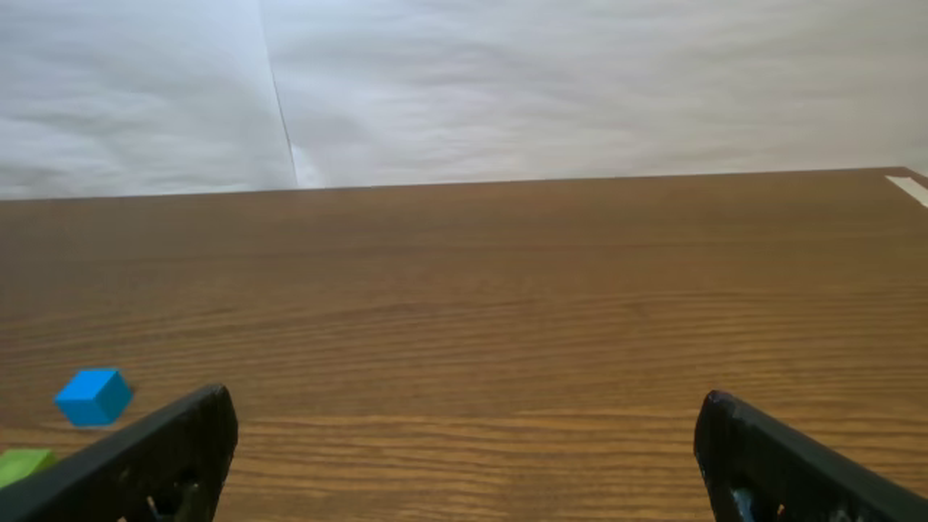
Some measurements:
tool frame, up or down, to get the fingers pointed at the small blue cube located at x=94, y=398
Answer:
Down
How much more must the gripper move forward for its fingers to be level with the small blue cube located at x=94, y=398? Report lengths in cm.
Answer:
About 15.1 centimetres
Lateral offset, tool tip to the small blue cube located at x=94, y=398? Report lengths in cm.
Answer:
24.2 centimetres left
